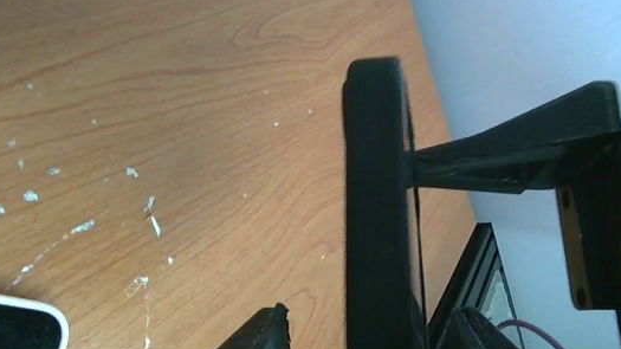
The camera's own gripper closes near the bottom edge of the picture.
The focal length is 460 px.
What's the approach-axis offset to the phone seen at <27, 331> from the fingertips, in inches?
2.2in
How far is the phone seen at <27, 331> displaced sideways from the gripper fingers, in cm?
12.6cm to the left
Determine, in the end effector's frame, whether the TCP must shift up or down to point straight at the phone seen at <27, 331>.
down
